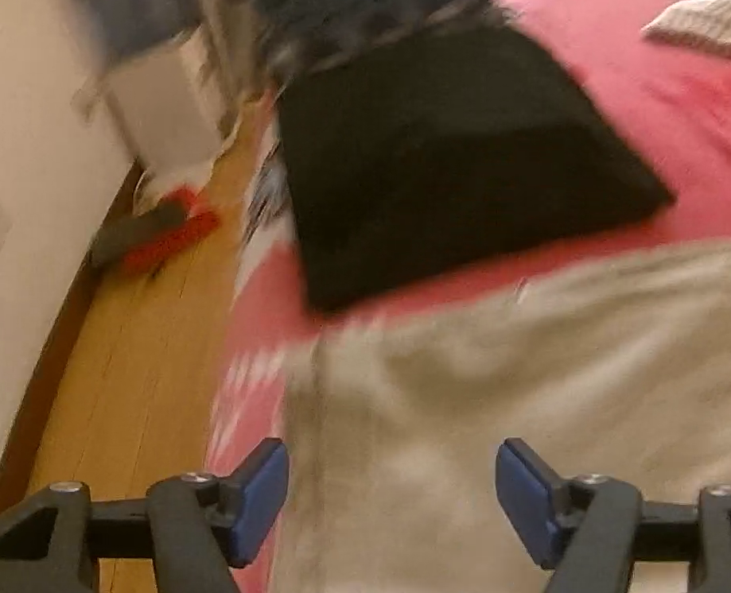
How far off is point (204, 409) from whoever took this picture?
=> About 94.4 centimeters.
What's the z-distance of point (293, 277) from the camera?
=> About 36.7 centimeters.
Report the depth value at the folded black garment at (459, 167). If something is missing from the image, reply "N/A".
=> About 34.1 centimeters.
